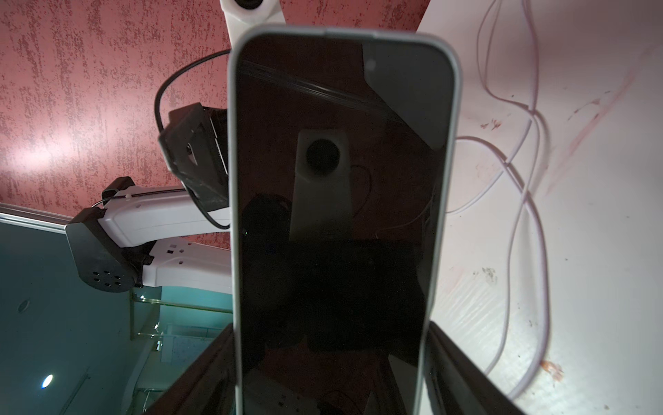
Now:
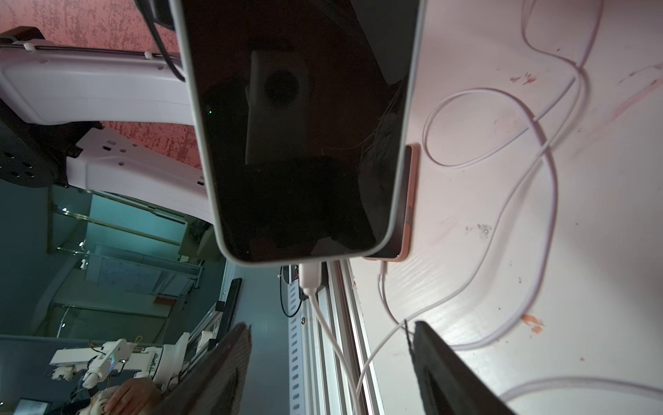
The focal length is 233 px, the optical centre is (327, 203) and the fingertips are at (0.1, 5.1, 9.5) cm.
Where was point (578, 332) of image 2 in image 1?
[594, 375]
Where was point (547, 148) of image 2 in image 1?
[527, 192]
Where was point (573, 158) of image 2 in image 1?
[547, 195]
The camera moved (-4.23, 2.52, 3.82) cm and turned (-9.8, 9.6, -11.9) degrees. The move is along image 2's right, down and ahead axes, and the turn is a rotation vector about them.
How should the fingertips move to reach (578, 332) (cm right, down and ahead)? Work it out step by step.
In image 1: (594, 375)
Lens distortion: small
Corrected for the turn = (594, 375) rotated by (9.8, -9.6, 11.9) degrees = (471, 337)
Parallax in x = 471 - 578 = -107 px
Pixels from centre = 471 - 327 = 144 px
Depth = (focal length * move right - pixels from centre * move ahead) / parallax = (233 * (-4.23) - 144 * 3.82) / (-107) = (-985.59 - 550.08) / (-107) = -1535.67 / (-107) = 14.4 cm
Right of the camera ~ 15.6 cm
Down from the camera ~ 7.5 cm
Offset = (right, down, depth) - fingertips = (15.6, 7.5, 14.4) - (0.1, 5.1, 9.5) = (15.5, 2.4, 4.9) cm
If I closed now, would that point be between the fingertips? no
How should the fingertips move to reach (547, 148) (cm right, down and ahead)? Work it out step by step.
In image 1: (527, 192)
Lens distortion: small
Corrected for the turn = (527, 192) rotated by (9.8, -9.6, 11.9) degrees = (471, 189)
Parallax in x = 471 - 547 = -76 px
Pixels from centre = 471 - 327 = 144 px
Depth = (focal length * move right - pixels from centre * move ahead) / parallax = (233 * (-4.23) - 144 * 3.82) / (-76) = (-985.59 - 550.08) / (-76) = -1535.67 / (-76) = 20.2 cm
Right of the camera ~ 19.2 cm
Down from the camera ~ -4.4 cm
Offset = (right, down, depth) - fingertips = (19.2, -4.4, 20.2) - (0.1, 5.1, 9.5) = (19.1, -9.5, 10.7) cm
If I closed now, would that point be between the fingertips? no
